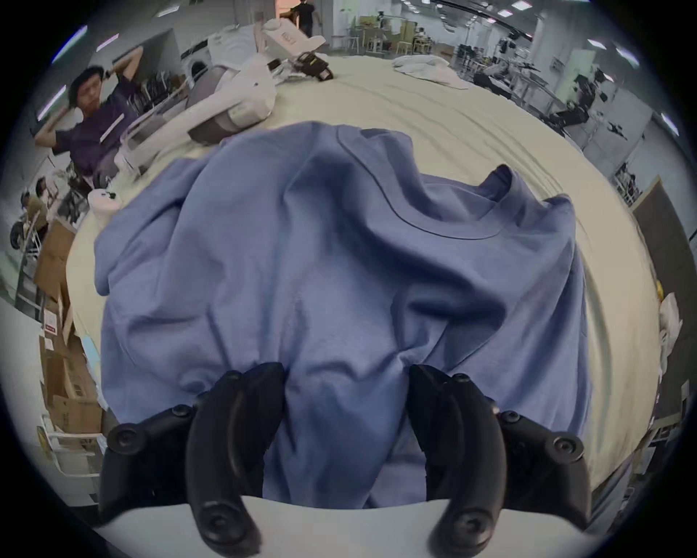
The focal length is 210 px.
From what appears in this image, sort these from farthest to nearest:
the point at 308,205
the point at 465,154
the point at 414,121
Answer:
1. the point at 414,121
2. the point at 465,154
3. the point at 308,205

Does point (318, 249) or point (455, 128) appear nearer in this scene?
point (318, 249)

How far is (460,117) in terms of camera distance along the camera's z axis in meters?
0.23

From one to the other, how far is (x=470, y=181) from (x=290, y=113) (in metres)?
0.25

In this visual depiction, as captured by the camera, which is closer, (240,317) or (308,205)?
(240,317)

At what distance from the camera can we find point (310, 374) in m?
0.12

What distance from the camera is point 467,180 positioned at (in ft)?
0.54

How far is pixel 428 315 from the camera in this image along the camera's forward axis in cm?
13.6

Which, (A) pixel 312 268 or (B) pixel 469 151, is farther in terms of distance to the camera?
(B) pixel 469 151

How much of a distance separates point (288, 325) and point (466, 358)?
0.13 meters

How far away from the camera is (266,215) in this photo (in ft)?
0.49

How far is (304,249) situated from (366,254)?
4.5 cm

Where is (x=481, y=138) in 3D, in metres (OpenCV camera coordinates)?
(0.189, -0.201, 0.208)

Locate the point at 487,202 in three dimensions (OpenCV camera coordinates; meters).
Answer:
(0.145, -0.081, 0.175)

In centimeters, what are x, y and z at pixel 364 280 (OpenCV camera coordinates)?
(1.1, 0.1, 14.7)

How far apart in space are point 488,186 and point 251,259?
9.54 inches

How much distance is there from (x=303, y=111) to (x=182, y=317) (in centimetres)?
29.0

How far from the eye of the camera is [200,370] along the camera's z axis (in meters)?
0.11

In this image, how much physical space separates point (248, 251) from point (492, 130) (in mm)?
402

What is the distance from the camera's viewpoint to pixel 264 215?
149 millimetres

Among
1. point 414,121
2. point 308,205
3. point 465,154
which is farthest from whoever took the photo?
point 414,121

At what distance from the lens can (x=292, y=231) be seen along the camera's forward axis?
14.7 centimetres

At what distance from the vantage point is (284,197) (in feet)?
0.51
